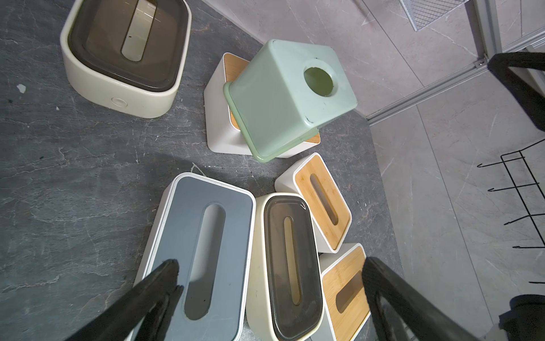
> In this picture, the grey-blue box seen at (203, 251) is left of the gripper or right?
left
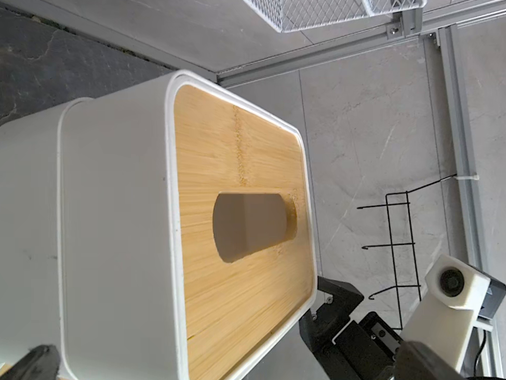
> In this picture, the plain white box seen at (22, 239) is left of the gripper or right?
left
